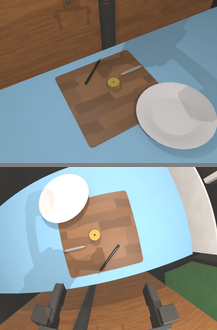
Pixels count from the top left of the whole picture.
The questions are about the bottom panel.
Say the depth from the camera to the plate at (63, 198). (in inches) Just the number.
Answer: 14.4
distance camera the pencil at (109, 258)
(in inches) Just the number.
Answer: 14.9
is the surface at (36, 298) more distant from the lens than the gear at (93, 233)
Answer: yep
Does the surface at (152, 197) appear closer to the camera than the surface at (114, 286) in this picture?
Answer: yep
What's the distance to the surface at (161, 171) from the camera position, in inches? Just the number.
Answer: 14.8
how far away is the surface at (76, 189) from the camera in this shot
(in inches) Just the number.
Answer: 14.4
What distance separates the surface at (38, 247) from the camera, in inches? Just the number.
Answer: 14.9
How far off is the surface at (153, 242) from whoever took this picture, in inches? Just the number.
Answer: 15.4
